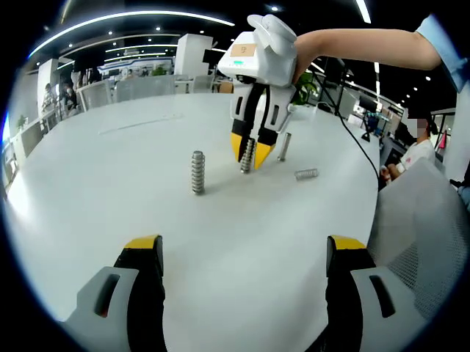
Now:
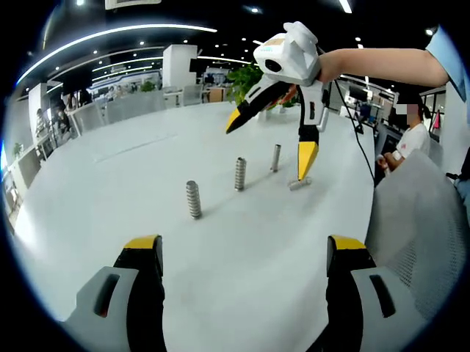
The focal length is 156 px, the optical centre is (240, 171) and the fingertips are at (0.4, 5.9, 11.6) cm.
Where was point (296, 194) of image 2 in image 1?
[302, 184]
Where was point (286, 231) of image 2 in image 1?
[290, 218]
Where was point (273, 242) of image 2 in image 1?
[277, 228]
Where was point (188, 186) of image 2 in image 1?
[194, 155]
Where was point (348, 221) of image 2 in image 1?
[352, 219]
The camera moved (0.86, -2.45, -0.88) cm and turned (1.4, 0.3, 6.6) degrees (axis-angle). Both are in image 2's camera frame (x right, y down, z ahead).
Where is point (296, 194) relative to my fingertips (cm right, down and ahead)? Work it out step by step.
In image 1: (302, 184)
Lens distortion: too large to triangulate
Estimated depth ≈ 26.2 cm
Right of the camera ≈ 9.9 cm
Down from the camera ≈ 4.1 cm
From the fingertips = (right, down, depth) - fingertips = (9.9, 4.1, 26.2) - (0.4, 5.9, 11.6) = (9.5, -1.8, 14.6) cm
Between the fingers? no
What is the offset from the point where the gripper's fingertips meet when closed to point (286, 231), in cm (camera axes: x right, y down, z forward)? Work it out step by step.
In image 1: (290, 218)
Lens distortion: too large to triangulate
Estimated depth ≈ 19.5 cm
Right of the camera ≈ 6.2 cm
Down from the camera ≈ 8.2 cm
From the fingertips = (right, down, depth) - fingertips = (6.2, 8.2, 19.5) - (0.4, 5.9, 11.6) = (5.8, 2.3, 7.9) cm
Between the fingers? no
